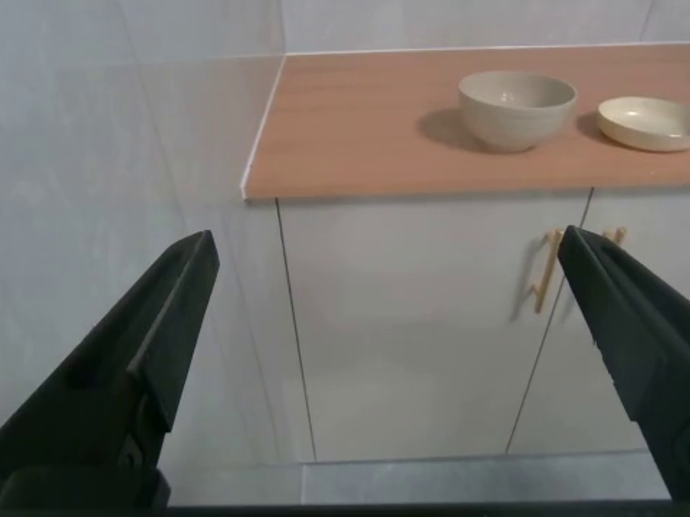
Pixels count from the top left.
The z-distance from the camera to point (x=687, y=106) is 0.63 meters.
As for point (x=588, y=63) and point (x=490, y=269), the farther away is point (x=588, y=63).
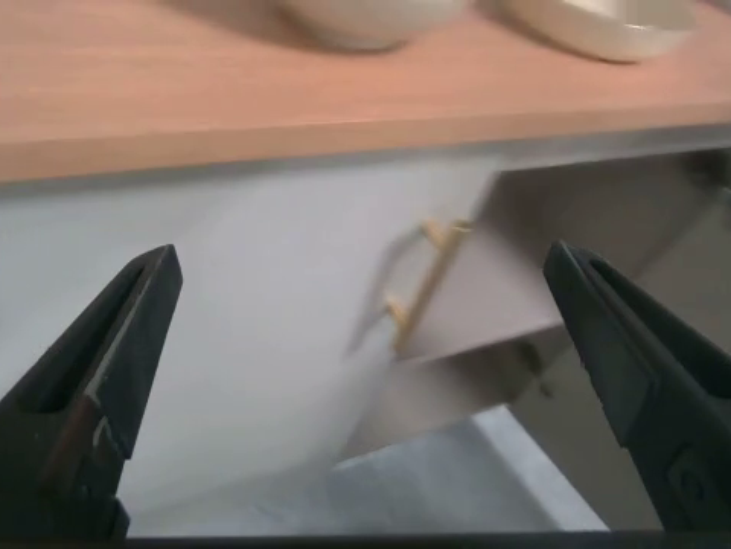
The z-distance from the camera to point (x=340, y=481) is 0.87 meters.
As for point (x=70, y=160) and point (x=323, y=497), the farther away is point (x=323, y=497).
